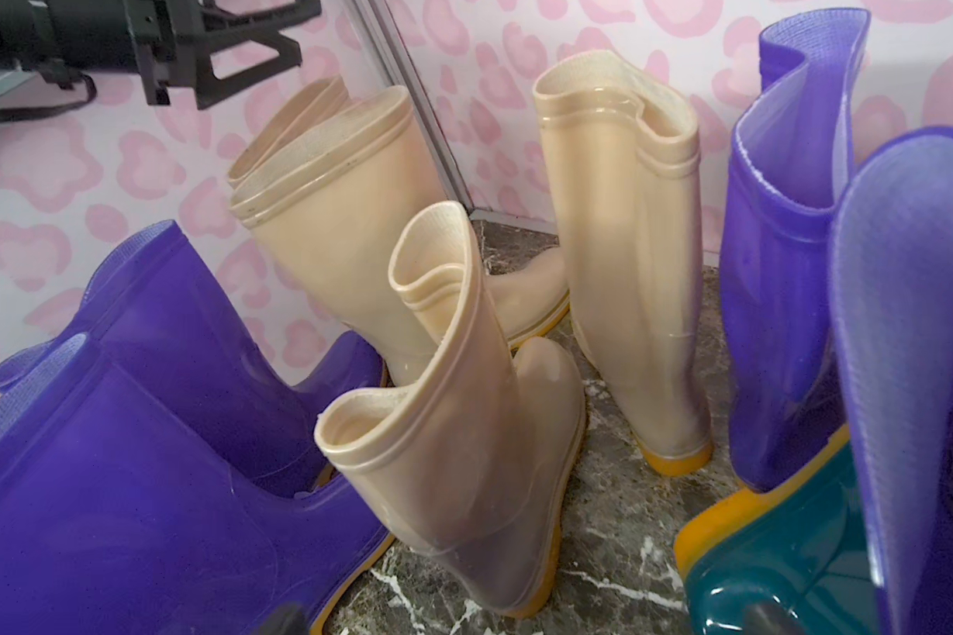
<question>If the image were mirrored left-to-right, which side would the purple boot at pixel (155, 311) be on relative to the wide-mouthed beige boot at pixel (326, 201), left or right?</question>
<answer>Right.</answer>
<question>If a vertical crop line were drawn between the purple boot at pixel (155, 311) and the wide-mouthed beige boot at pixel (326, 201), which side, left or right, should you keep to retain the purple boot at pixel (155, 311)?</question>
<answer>Left.</answer>
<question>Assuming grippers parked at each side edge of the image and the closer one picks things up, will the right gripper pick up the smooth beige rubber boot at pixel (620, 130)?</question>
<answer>Yes.</answer>
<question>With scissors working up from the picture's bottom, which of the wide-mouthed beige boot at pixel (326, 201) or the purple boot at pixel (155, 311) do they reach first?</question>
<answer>The purple boot.</answer>
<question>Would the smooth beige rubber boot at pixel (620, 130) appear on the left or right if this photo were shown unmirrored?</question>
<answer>Right.</answer>
